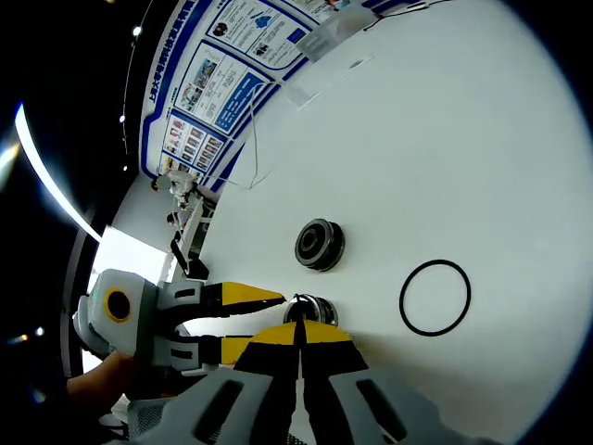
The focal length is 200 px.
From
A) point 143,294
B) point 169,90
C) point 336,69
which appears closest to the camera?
point 143,294

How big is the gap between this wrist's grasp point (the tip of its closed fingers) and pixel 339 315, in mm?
24

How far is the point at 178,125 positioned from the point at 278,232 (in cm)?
309.6

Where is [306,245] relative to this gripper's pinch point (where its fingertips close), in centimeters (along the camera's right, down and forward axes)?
(0.1, -4.9, 3.4)

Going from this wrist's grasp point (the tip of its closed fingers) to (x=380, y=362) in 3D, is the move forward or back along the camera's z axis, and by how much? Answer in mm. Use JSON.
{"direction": "back", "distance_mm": 36}

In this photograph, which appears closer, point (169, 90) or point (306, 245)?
point (306, 245)

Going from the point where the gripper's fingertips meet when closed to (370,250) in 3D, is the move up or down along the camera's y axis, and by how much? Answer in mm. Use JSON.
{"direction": "up", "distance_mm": 47}

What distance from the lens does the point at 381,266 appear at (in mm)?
121

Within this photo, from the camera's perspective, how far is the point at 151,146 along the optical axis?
2.577 metres

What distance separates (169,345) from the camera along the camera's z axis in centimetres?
11.2

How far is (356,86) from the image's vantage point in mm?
260

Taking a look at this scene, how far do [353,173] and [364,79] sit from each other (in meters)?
0.223

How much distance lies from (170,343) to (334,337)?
5.13 inches

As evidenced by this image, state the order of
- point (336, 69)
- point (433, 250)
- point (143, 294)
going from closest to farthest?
1. point (433, 250)
2. point (143, 294)
3. point (336, 69)

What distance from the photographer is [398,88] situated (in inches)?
6.83

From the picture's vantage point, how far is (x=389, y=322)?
0.325ft

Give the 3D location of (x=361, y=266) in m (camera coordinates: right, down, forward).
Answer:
(0.044, 0.026, 0.133)

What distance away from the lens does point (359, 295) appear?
0.124m

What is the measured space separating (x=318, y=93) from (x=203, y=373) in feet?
1.759

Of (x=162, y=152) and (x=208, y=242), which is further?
(x=162, y=152)

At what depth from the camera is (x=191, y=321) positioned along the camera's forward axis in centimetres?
43.8

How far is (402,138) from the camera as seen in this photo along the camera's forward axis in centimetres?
14.6

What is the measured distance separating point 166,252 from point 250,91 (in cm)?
348.1

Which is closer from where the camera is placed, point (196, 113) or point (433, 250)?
point (433, 250)

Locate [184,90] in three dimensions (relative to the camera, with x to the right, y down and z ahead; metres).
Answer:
(-1.481, -1.789, 1.715)

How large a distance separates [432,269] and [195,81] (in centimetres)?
274.9

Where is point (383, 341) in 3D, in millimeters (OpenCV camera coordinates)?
(49, 66, 96)
